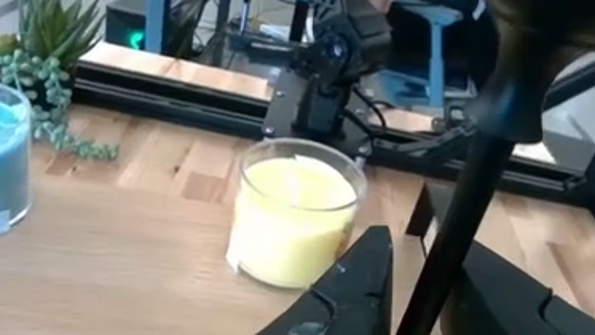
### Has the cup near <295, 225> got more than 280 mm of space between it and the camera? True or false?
False

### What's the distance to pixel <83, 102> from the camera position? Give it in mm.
Approximately 608 mm

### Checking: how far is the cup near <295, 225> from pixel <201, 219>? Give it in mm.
Approximately 60 mm

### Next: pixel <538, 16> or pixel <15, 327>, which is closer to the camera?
Pixel <538, 16>

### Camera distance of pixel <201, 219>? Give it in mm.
Approximately 239 mm

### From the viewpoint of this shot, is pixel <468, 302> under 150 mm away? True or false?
True

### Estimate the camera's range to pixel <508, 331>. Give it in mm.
Approximately 63 mm

